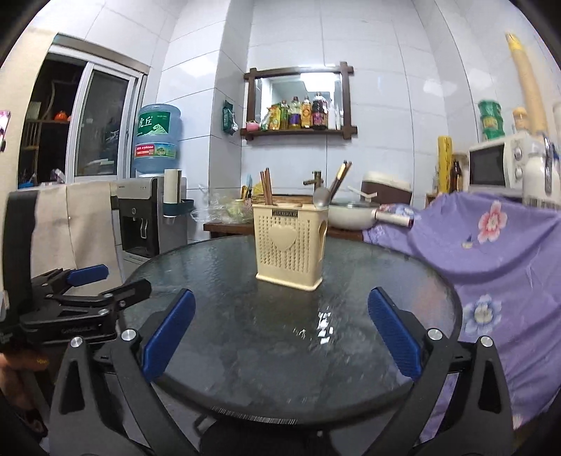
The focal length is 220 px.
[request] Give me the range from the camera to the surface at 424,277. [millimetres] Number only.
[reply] 429
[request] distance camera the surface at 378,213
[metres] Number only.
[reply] 0.882
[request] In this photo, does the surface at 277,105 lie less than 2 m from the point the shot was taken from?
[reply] yes
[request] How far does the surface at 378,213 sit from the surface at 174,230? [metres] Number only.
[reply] 1.032
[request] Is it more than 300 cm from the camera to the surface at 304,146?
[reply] no
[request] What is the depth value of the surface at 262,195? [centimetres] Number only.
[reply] 104.8
